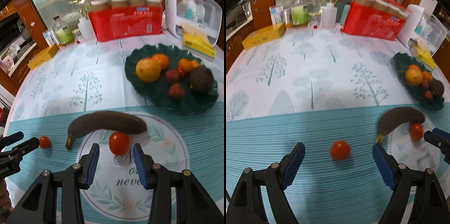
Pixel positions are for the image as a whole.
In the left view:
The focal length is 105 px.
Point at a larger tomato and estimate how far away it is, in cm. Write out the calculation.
Position in the image: (119, 143)
Edges: (108, 143), (129, 143)
Span in pixels = 129 − 108 = 21 px
Real span ≈ 3.3 cm
Depth = focal length × real span / span in pixels = 105 × 3.3 / 21 = 16.5 cm
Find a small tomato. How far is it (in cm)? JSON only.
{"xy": [44, 142], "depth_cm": 18.3}
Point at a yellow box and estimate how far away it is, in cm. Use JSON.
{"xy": [42, 57], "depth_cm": 37.0}
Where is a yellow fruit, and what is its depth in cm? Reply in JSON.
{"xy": [148, 69], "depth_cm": 17.7}
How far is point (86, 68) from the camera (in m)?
0.28
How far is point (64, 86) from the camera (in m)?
0.27
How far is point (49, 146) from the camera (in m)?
0.20
